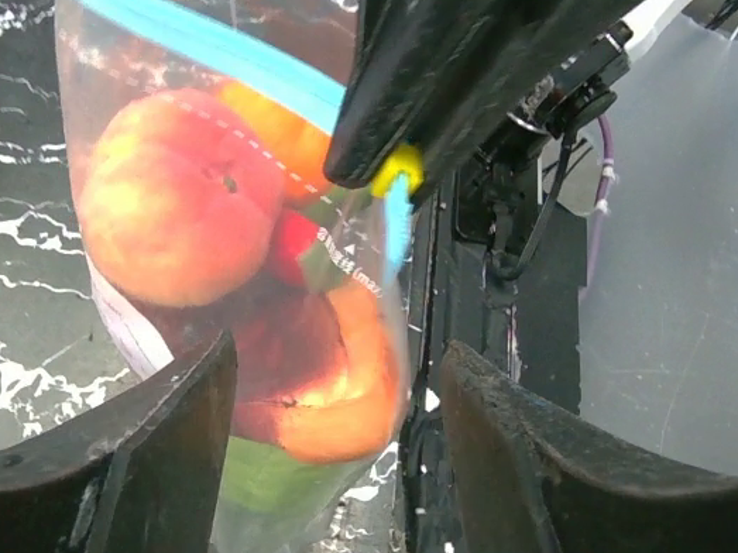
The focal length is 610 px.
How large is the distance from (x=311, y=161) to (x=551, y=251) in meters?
0.38

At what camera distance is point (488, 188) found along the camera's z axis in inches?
18.97

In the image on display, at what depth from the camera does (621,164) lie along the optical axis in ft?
1.80

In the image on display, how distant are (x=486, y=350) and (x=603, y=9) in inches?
13.86

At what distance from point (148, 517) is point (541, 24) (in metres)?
0.10

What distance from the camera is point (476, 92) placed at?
120 millimetres

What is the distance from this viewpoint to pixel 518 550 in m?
0.08

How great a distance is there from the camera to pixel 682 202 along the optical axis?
55.3cm

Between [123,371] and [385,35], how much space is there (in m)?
0.31

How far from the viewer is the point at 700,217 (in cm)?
55.1

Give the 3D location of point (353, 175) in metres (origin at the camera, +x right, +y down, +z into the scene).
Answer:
(-0.003, -0.021, 0.130)

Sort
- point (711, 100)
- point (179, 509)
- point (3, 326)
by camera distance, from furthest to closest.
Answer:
point (711, 100)
point (3, 326)
point (179, 509)

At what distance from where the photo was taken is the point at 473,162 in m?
0.49

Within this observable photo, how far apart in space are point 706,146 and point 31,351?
597 millimetres

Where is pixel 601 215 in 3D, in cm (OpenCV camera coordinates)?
(19.5, -5.1, 51.9)

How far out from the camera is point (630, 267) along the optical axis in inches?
19.97

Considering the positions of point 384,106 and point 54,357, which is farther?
point 54,357

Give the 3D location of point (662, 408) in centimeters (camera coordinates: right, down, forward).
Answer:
(22.0, 9.9, 46.6)

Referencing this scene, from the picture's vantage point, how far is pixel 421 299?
0.45 m

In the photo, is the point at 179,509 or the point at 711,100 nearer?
the point at 179,509

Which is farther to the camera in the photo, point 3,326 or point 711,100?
point 711,100

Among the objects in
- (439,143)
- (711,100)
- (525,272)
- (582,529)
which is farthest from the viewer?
(711,100)

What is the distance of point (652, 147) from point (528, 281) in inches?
8.21
